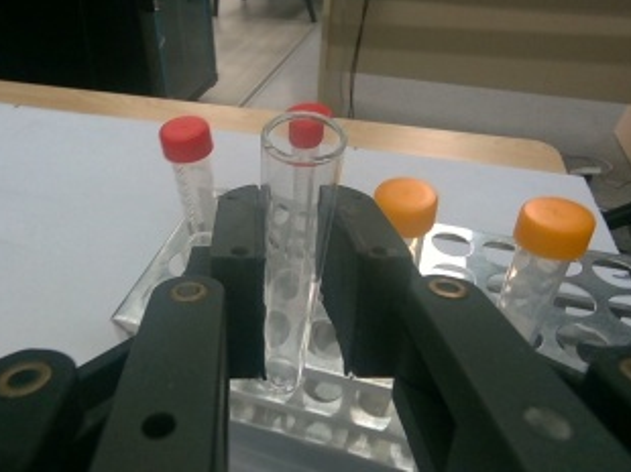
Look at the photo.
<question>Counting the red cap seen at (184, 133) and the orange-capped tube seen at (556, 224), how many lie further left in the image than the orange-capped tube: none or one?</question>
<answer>one</answer>
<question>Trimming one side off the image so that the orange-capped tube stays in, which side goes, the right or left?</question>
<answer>left</answer>
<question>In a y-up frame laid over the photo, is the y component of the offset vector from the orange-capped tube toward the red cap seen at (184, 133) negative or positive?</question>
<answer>positive</answer>
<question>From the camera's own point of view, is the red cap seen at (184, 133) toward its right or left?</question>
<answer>left</answer>
